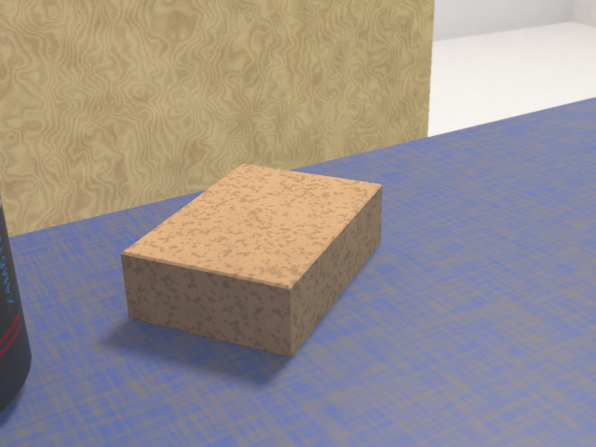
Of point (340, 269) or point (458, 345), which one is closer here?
point (458, 345)

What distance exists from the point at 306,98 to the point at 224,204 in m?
0.417

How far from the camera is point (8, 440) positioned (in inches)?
9.59

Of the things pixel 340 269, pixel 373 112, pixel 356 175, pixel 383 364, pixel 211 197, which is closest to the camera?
pixel 383 364

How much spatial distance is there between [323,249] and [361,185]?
0.193ft

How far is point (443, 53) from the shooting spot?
323.8 cm

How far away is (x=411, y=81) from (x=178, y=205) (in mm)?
440

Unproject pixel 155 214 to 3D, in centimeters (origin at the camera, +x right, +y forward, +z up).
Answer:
(-6.8, 38.8, 0.4)

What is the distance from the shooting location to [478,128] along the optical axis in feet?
1.609

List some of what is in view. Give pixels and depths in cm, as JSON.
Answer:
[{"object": "box", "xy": [254, 257], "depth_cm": 28.5}]

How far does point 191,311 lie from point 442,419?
0.314ft

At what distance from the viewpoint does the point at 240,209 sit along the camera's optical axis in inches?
12.66

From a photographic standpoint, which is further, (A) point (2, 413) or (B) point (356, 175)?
(B) point (356, 175)

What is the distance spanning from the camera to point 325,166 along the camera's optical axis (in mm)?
439

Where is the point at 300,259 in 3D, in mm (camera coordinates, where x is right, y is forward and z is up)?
(1, 283, -12)

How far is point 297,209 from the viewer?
1.054 feet

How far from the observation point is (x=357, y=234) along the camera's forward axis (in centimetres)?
32.2

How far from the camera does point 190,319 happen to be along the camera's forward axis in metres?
0.290
